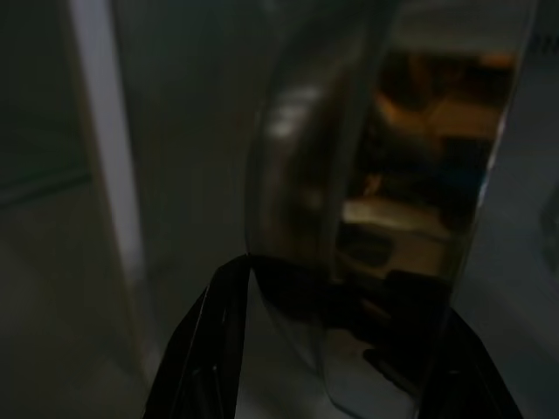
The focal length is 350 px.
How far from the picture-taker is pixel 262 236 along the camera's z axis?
3.35 inches

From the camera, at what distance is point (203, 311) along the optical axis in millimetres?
78

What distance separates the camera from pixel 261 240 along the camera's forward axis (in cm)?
8.6
